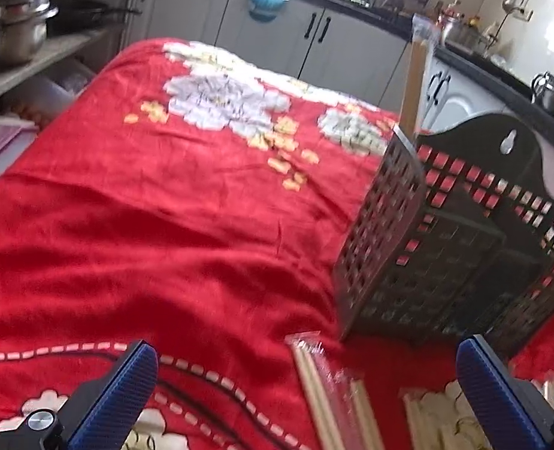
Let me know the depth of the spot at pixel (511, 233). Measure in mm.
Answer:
224 mm
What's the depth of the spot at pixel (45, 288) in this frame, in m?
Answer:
0.186 m
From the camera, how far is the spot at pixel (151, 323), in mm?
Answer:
193 mm
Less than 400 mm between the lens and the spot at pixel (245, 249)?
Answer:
yes
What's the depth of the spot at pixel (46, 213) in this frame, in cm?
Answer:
22.4 cm
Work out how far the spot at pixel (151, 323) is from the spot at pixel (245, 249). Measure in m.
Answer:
0.087 m
